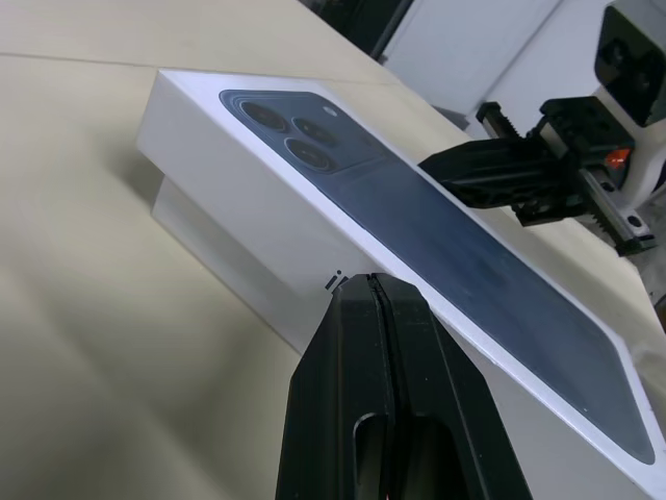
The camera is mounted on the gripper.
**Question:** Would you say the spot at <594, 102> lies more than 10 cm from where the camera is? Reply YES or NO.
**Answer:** YES.

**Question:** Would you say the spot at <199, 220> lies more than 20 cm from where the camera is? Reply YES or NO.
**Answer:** NO.

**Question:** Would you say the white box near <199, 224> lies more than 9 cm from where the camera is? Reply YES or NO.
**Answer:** YES.

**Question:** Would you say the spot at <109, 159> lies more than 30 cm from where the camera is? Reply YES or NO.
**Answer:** NO.

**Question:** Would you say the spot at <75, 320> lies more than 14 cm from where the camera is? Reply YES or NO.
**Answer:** NO.

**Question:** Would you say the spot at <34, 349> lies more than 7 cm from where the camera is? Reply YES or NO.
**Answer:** YES.

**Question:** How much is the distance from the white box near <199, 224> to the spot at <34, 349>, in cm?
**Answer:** 5.6

